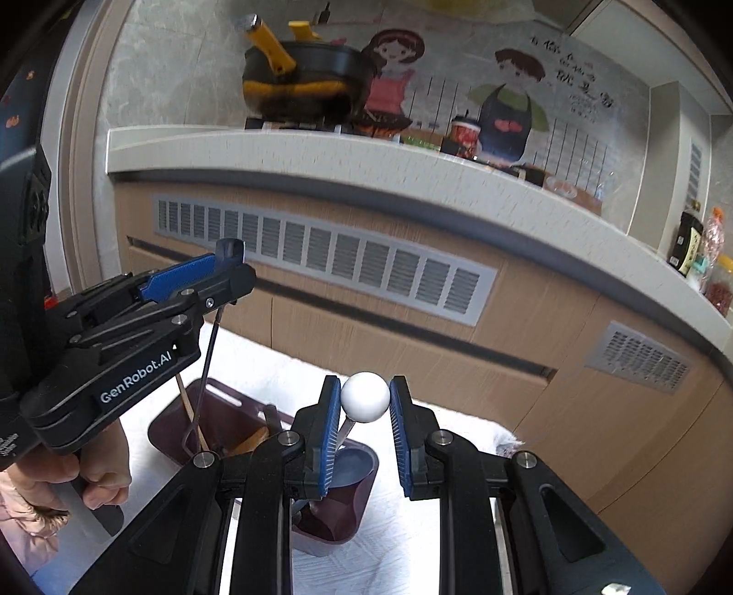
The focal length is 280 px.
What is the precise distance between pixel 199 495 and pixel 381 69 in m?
1.001

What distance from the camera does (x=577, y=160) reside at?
23.32 inches

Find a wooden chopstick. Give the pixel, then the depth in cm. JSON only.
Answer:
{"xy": [188, 407], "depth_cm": 21.0}

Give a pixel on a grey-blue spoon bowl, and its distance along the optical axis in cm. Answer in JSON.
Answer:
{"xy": [350, 464], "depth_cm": 19.8}

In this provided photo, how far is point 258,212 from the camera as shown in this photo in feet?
1.168

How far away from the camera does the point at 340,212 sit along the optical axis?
32.8cm

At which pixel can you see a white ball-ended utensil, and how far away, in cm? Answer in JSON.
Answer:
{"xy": [365, 396], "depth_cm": 10.5}

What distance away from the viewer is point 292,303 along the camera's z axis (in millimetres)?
411

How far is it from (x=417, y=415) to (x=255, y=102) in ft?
2.160

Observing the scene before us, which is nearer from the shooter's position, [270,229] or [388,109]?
[270,229]

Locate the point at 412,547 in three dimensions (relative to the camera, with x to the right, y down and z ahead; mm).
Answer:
(51, 251, 217)

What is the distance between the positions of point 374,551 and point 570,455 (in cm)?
43.8

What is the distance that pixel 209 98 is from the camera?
56.3cm

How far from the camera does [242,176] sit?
1.112 ft

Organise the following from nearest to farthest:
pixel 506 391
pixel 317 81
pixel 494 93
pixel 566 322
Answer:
pixel 566 322
pixel 506 391
pixel 317 81
pixel 494 93

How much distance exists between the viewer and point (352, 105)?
1.630ft

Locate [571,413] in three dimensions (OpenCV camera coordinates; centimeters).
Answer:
(34.4, 17.2, 35.4)

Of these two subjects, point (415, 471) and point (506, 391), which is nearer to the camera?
point (415, 471)

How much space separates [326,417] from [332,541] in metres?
0.136

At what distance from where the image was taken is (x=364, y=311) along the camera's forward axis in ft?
1.285
